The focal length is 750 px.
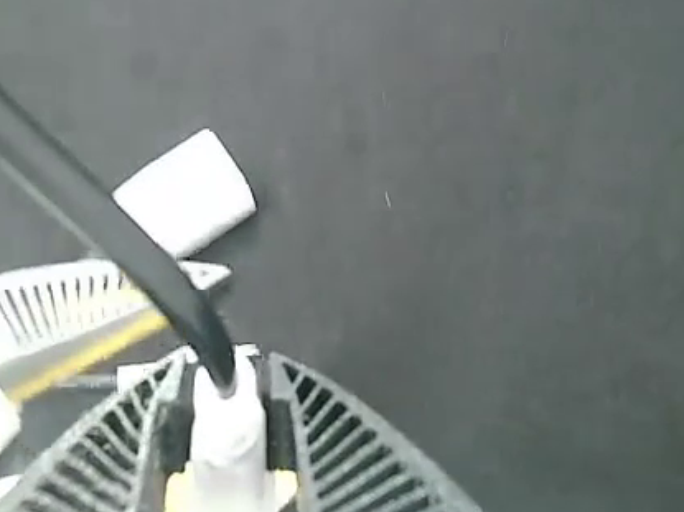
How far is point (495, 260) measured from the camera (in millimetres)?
289

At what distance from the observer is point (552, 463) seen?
261mm

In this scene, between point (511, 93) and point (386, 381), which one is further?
point (511, 93)

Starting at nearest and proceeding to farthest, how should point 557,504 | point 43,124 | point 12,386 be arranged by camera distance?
point 12,386 < point 557,504 < point 43,124

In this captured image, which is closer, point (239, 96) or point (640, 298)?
point (640, 298)

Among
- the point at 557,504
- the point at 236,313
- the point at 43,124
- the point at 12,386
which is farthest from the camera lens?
the point at 43,124

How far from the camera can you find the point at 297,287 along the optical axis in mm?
292

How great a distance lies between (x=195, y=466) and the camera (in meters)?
0.116

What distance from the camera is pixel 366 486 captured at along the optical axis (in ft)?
0.321

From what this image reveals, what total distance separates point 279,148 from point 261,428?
209 millimetres

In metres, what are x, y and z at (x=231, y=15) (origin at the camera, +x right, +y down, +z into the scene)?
(-0.050, -0.109, 0.340)

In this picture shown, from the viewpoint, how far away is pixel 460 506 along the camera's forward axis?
0.306ft

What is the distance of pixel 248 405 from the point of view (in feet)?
0.386

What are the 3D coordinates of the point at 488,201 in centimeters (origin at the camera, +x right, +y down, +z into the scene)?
(5.7, -2.1, 29.7)

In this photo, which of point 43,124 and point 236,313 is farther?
point 43,124

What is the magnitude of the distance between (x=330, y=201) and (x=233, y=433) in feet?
0.640

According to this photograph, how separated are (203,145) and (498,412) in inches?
5.95

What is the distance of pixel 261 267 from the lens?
0.971 ft

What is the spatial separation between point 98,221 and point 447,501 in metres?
0.055

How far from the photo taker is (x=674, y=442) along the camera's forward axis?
0.261 m

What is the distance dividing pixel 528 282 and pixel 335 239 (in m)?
0.074

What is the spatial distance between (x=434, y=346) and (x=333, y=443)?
6.86 inches

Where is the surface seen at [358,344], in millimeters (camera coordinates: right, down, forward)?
(6, 34, 282)
